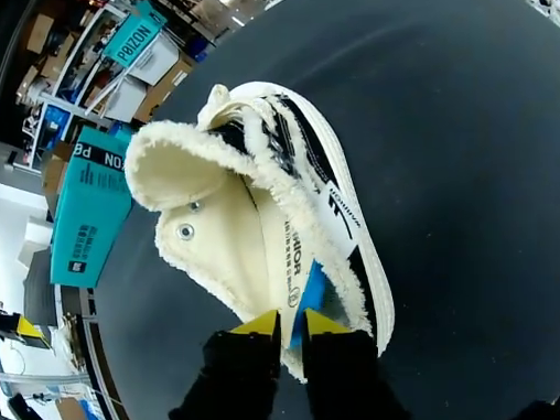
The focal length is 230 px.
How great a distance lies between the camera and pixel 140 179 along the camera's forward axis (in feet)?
0.289

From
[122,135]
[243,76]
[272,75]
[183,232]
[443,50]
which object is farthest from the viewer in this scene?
[122,135]

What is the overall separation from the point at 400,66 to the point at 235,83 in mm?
224

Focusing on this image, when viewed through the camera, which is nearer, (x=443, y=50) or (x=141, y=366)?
(x=443, y=50)

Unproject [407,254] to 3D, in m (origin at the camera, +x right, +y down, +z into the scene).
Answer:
(0.089, 0.030, 0.143)

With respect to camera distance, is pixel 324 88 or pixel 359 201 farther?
pixel 324 88

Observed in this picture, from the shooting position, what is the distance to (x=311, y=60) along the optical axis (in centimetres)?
23.3

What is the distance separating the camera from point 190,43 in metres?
1.682

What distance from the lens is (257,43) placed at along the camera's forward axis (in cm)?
30.5

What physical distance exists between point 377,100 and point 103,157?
496 mm

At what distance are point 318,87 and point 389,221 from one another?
0.155 meters

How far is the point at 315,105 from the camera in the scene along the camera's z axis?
0.698ft

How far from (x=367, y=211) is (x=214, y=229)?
0.111m

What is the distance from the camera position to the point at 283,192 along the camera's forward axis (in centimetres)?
9.8

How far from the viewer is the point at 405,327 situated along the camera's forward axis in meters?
0.129

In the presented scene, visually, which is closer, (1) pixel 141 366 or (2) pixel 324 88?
(2) pixel 324 88

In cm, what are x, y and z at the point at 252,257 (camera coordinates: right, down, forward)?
(-1.4, 2.5, 11.9)

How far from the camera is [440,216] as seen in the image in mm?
135

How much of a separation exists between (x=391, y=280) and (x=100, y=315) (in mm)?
651

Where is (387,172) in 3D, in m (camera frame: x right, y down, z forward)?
(0.082, -0.029, 0.163)

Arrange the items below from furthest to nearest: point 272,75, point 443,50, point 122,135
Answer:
point 122,135, point 272,75, point 443,50

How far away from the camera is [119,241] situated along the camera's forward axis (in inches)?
15.45

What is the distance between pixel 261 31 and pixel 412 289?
1.394 ft
